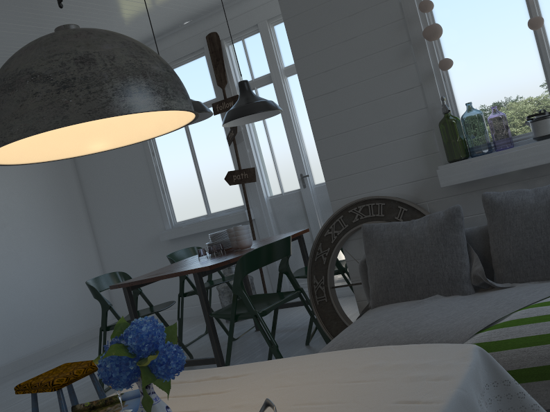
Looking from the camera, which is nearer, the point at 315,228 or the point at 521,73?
the point at 521,73

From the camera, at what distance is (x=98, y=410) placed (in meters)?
2.20

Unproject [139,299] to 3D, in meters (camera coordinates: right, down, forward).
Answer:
(-1.94, 1.34, 8.92)

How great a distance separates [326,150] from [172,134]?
4277 mm

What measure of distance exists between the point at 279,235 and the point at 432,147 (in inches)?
89.8

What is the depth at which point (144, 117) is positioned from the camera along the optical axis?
2.04m

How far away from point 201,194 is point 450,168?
4839mm

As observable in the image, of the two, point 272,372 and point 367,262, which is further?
point 367,262

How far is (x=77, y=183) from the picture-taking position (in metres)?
9.16

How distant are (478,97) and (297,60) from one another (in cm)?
130

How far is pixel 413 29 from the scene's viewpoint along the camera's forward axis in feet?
12.7

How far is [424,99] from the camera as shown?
154 inches

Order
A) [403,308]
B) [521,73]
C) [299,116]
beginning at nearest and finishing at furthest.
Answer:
[403,308] < [521,73] < [299,116]

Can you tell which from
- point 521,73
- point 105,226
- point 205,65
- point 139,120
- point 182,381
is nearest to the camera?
point 139,120

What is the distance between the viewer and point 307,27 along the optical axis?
426 cm

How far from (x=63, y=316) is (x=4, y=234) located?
1364 millimetres

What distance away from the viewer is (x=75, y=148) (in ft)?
6.68

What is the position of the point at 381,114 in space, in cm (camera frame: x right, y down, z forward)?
(71, -61, 408)

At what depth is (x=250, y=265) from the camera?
418 cm

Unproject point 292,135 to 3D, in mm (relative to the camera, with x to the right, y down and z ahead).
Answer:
(203, -825, 7149)

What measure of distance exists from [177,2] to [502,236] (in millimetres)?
4955

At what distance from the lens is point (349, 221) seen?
4.24 metres

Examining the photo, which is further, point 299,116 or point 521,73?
point 299,116
